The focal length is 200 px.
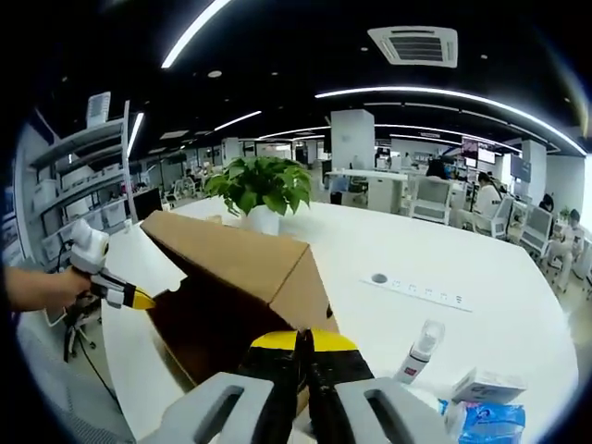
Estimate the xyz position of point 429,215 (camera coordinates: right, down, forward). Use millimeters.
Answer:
(1414, -252, 1893)

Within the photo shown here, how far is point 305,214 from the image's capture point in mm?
968

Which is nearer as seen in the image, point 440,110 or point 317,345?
point 317,345

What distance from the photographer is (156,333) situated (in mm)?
278

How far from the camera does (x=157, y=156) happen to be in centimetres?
465.3

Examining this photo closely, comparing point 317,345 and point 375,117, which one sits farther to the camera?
point 375,117

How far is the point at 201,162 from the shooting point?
545.8 cm

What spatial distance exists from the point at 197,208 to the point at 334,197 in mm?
3185

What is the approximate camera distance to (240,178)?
0.592 metres

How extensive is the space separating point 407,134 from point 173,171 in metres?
7.616

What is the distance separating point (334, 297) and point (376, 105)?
5.698 metres

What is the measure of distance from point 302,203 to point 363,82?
11.803 feet

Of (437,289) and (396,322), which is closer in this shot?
(396,322)

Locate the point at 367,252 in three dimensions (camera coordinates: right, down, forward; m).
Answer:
(0.192, 0.043, 0.580)

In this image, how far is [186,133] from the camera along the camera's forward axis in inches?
179.10

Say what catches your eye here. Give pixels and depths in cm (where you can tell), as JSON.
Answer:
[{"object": "socket strip", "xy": [415, 292], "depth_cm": 38.4}, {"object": "tabletop", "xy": [445, 249], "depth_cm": 56.0}, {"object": "white carton", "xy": [481, 385]}, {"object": "lid", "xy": [232, 254]}, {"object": "blue-white packet", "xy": [486, 420]}, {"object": "spray bottle", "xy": [421, 351], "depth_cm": 16.2}]

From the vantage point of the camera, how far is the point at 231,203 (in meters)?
0.665

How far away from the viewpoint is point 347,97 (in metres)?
3.938
